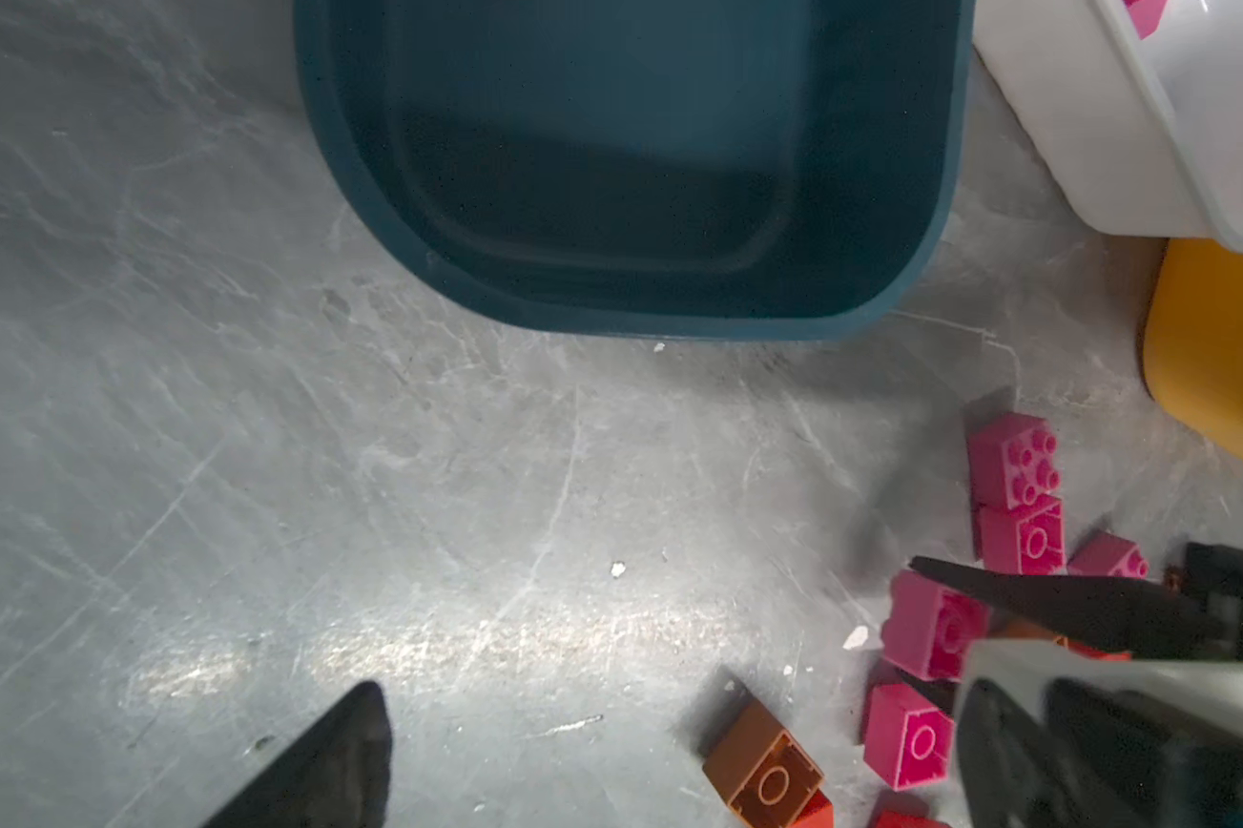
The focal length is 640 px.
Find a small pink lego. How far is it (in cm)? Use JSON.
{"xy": [937, 620], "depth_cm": 22.7}
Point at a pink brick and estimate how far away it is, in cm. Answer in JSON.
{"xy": [1013, 445], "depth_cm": 27.9}
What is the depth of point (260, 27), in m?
0.163
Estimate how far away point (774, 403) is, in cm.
24.3
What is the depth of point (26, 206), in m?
0.146
